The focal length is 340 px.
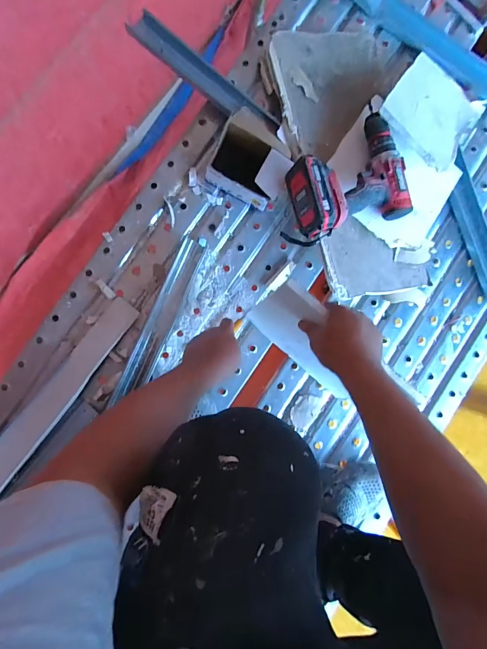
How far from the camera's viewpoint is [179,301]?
64.9 cm

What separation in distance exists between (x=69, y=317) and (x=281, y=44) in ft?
2.152

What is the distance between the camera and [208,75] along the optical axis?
64.9 cm

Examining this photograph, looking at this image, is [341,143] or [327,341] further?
[341,143]

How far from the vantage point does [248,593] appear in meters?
0.248

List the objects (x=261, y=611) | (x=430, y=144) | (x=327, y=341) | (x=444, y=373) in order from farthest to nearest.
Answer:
(x=444, y=373) → (x=430, y=144) → (x=327, y=341) → (x=261, y=611)

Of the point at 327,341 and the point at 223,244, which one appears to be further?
the point at 223,244

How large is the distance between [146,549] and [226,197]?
0.584 metres

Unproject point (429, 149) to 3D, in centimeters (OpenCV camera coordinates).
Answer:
(34.4, -32.3, 63.0)

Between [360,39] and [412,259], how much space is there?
459mm

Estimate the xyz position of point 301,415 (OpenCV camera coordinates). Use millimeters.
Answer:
(119, 186, 698)

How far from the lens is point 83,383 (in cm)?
62.3

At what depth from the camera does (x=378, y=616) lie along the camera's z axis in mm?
474

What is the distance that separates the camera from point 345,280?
648 millimetres

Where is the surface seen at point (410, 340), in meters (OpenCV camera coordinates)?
(0.359, 0.034, 0.734)

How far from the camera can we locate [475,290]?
29.41 inches

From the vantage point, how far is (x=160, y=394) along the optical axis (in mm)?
475

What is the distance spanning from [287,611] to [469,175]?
2.812 feet

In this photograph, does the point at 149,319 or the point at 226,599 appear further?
the point at 149,319

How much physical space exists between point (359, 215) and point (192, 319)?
0.379 meters

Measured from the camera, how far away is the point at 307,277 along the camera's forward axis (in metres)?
0.706

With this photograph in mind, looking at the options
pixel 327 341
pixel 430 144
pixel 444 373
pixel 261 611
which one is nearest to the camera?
pixel 261 611

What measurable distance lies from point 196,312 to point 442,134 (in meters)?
0.582
